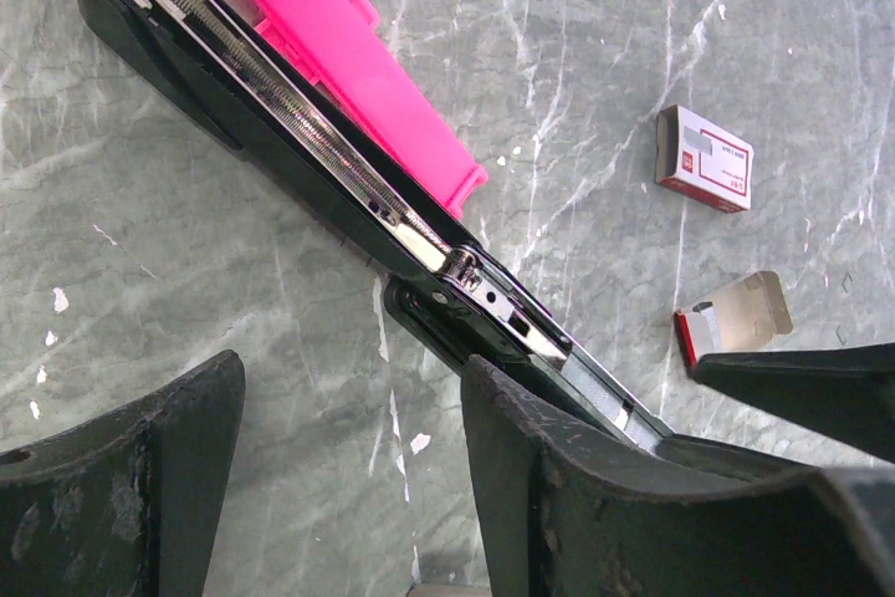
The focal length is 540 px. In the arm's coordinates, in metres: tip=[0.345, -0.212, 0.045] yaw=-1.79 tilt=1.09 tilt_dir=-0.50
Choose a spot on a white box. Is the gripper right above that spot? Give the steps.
White box: at (705, 158)
Going straight down, the gripper lands at: (303, 365)
Offset right in the image ≈ 0.213 m
Offset up in the image ≈ 0.111 m
Image right, in the arm's axes = (cos(yaw), sin(yaw)) = (cos(-1.79), sin(-1.79)) = (-0.217, -0.976)
Image up, in the arm's axes = (-sin(yaw), cos(yaw)) = (0.976, -0.217)
Move = offset right × image right + offset up × image up = 0.213 × (-0.217, -0.976) + 0.111 × (0.976, -0.217) = (0.062, -0.232) m
Goal = tip + move = (0.345, -0.212) + (0.062, -0.232) = (0.407, -0.444) m
Distance to move = √(0.062² + (-0.232)²) = 0.240 m
Lined up (within 0.02 m)? 0.240 ≥ 0.02, so no
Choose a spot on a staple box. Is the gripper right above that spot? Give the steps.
Staple box: at (731, 323)
Going straight down, the gripper lands at: (303, 365)
Offset right in the image ≈ 0.250 m
Offset up in the image ≈ 0.028 m
Image right, in the arm's axes = (cos(yaw), sin(yaw)) = (cos(-1.79), sin(-1.79)) = (-0.217, -0.976)
Image up, in the arm's axes = (-sin(yaw), cos(yaw)) = (0.976, -0.217)
Move = offset right × image right + offset up × image up = 0.250 × (-0.217, -0.976) + 0.028 × (0.976, -0.217) = (-0.027, -0.250) m
Goal = tip + move = (0.345, -0.212) + (-0.027, -0.250) = (0.318, -0.462) m
Distance to move = √((-0.027)² + (-0.250)²) = 0.251 m
Lined up (within 0.02 m)? 0.251 ≥ 0.02, so no
